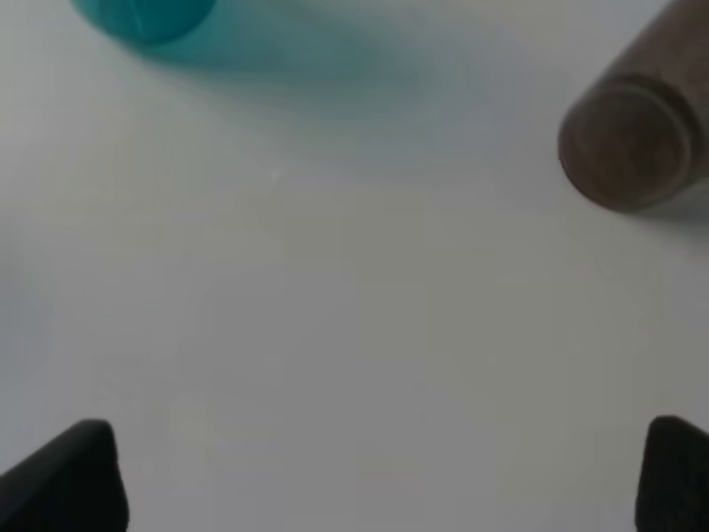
The depth of the spot at pixel (247, 413) is 261 millimeters.
The depth of the spot at pixel (222, 69) is 301 millimeters.
The depth of the spot at pixel (22, 133) is 281 millimeters.
The depth of the spot at pixel (545, 511) is 265 millimeters.
The depth of the spot at pixel (276, 327) is 275 millimeters.
